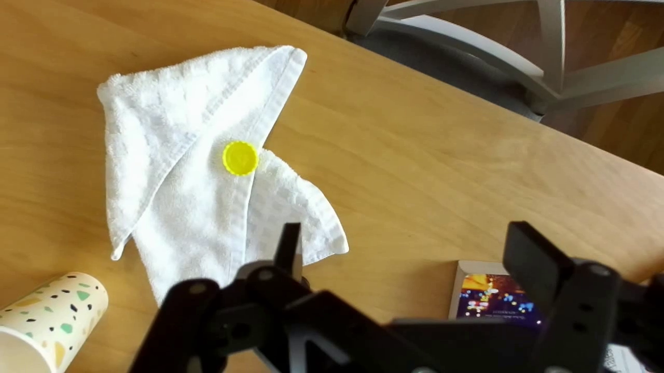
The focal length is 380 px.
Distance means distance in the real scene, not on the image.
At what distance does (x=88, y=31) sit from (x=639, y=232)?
559 millimetres

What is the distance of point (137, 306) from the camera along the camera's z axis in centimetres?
38.5

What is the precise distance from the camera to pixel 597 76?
1.621 feet

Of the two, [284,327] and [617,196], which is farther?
[617,196]

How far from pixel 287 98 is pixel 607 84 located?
0.409 metres

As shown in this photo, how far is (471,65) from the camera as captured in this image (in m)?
0.594

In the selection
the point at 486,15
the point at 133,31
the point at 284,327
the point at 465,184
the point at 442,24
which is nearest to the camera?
the point at 284,327

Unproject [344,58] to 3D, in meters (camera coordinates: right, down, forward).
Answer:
(0.009, -0.117, 0.340)

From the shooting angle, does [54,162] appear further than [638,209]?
No

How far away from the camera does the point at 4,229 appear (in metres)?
0.363

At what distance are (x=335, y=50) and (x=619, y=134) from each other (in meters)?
1.212

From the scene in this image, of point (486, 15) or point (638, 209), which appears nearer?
point (638, 209)

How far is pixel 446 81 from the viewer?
23.50 inches

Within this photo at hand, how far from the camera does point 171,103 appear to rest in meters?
0.296

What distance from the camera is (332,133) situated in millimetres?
356

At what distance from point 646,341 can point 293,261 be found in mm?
109

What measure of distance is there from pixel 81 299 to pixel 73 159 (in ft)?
0.416

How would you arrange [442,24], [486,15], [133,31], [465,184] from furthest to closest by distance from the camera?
[486,15] → [442,24] → [465,184] → [133,31]

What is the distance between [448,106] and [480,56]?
256mm

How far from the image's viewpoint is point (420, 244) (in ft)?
1.270

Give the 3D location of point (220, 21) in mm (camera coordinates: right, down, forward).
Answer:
(-98, -145, 327)

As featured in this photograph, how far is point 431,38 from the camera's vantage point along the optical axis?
0.555 meters

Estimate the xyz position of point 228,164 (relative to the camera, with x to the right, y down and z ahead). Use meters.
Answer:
(-0.093, -0.022, 0.335)
